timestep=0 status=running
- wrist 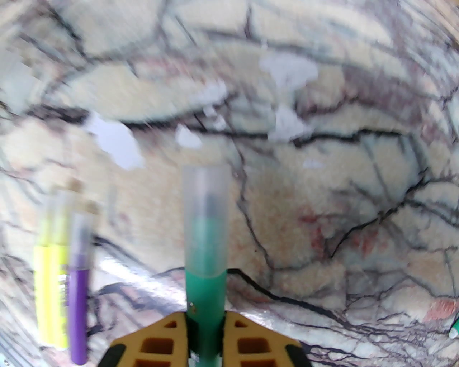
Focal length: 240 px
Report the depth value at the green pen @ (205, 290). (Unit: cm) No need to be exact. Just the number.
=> 7
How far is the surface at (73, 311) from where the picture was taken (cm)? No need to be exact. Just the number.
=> 13
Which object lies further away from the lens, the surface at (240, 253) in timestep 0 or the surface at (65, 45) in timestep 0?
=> surface at (65, 45) in timestep 0
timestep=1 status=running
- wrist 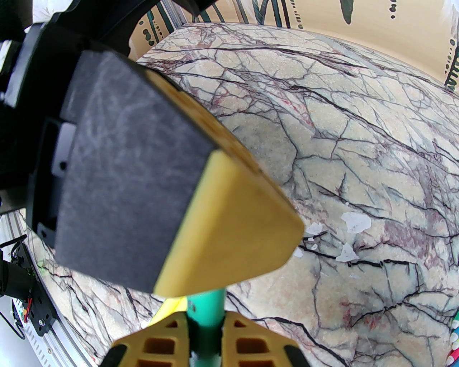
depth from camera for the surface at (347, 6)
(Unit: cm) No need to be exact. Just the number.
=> 31
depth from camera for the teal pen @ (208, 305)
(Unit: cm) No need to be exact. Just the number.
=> 8
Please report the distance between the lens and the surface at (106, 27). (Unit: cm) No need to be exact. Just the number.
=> 8
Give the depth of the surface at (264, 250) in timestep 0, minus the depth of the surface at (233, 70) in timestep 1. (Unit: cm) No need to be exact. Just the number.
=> -27
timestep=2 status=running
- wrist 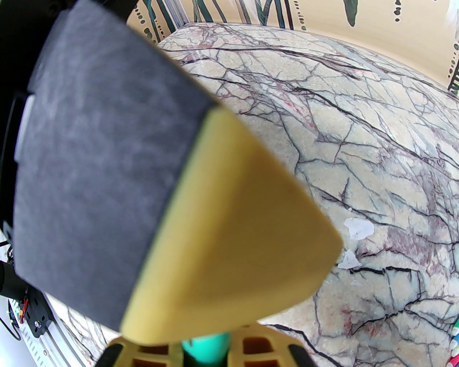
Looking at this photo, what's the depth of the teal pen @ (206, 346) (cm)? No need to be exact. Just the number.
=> 5
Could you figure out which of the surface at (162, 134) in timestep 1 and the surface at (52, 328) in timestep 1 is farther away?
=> surface at (52, 328) in timestep 1
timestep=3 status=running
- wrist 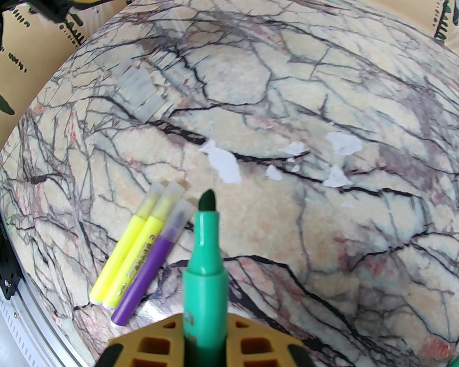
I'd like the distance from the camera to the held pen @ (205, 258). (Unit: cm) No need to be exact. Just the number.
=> 7
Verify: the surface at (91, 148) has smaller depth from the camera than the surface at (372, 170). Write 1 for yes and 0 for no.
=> 0
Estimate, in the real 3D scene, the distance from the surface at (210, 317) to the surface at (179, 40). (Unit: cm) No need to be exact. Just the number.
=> 36
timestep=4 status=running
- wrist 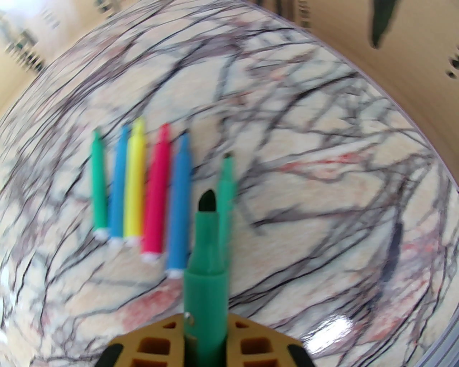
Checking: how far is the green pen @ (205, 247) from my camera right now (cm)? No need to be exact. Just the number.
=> 7
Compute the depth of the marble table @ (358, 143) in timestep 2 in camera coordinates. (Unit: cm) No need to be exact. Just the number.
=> 25
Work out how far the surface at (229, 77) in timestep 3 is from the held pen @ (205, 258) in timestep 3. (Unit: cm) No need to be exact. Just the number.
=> 24
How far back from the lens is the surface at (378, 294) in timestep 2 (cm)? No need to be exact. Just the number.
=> 17
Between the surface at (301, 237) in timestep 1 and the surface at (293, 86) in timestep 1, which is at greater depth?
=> surface at (293, 86) in timestep 1
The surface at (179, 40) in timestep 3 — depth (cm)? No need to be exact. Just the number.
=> 31
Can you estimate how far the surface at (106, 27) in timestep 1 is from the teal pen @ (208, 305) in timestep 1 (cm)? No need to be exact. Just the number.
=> 12
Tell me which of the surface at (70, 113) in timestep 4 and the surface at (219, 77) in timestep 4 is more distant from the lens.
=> surface at (70, 113) in timestep 4
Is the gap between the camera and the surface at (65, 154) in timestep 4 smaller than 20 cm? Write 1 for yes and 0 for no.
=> 0
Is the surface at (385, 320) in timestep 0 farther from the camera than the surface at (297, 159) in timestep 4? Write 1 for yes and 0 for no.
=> 0
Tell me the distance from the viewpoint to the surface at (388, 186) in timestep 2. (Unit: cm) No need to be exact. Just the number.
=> 22
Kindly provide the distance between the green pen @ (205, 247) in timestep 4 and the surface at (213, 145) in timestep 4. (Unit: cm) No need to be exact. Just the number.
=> 15
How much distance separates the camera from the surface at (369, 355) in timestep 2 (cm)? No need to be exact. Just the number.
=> 14
